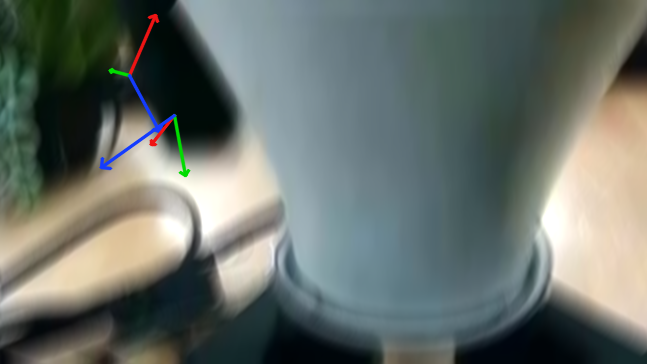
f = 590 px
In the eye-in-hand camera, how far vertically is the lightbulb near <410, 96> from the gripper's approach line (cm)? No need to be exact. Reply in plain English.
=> Moving 5 centimeters up aligns it.
